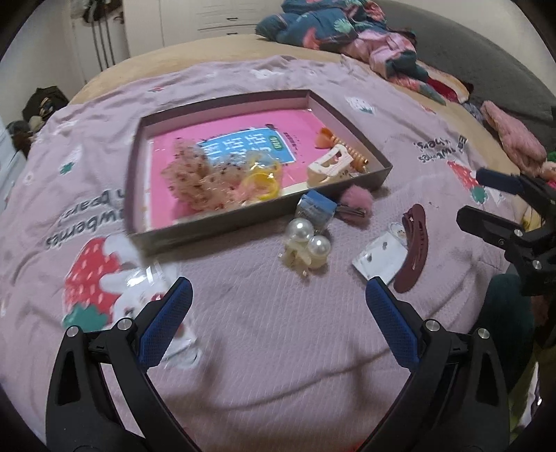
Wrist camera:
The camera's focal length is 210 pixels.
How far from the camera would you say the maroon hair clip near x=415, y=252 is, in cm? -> 18.5 cm
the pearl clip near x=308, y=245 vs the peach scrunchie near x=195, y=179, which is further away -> the peach scrunchie
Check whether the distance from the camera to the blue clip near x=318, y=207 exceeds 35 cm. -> no
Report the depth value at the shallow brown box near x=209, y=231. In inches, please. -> 7.4 in
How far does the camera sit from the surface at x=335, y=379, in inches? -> 5.1 in
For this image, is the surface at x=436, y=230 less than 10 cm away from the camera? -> no
